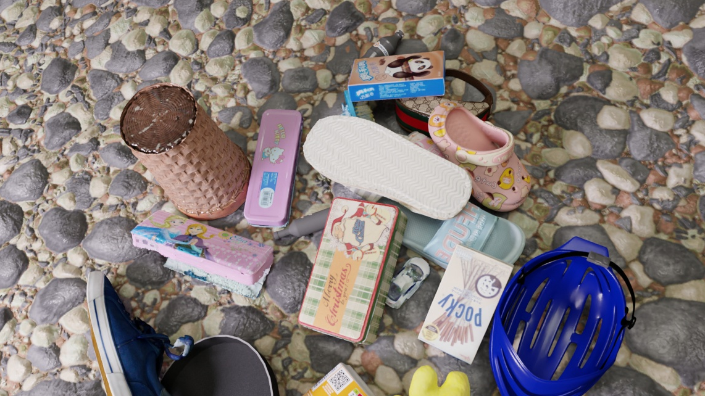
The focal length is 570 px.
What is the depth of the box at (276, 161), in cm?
96.2
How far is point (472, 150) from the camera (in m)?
0.787
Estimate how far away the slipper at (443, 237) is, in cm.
84.5
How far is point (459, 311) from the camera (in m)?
0.777
